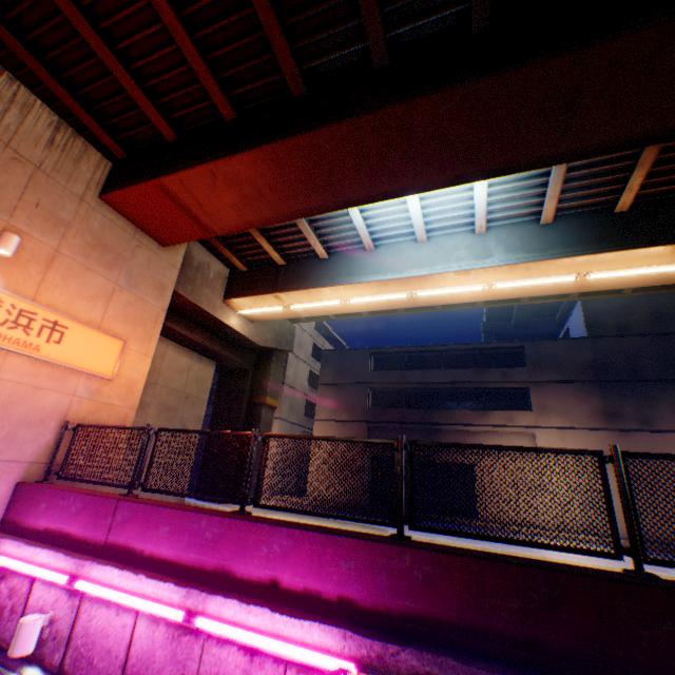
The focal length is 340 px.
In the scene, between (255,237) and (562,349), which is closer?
(255,237)

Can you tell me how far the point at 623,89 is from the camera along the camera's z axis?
5.34m

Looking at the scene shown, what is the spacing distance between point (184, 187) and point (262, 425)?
37.8 ft

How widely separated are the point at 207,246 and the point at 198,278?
139 cm

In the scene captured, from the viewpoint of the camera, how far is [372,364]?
28.5 metres

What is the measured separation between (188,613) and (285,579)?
4.24ft

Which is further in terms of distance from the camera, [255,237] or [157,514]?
[255,237]

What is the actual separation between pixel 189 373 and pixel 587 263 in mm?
15065

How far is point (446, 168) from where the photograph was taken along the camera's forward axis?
696cm

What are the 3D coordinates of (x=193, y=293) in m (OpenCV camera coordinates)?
(-5.11, -1.55, 11.98)

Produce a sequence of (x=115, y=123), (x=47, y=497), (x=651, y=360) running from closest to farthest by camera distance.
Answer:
(x=47, y=497) → (x=115, y=123) → (x=651, y=360)

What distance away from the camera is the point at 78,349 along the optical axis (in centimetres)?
793

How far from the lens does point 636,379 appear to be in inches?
819

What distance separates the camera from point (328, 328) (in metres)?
39.3

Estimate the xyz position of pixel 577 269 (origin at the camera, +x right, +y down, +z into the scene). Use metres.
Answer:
(6.89, -1.95, 9.69)

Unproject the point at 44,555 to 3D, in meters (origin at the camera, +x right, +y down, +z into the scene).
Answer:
(-4.84, 3.60, 5.59)

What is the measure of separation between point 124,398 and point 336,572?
758 centimetres

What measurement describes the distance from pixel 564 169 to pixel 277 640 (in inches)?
418

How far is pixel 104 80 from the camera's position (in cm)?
752

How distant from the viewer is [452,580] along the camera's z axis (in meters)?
3.71

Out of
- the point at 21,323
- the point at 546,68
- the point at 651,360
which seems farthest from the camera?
the point at 651,360

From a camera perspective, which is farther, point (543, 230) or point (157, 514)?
point (543, 230)

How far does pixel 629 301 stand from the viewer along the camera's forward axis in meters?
22.6
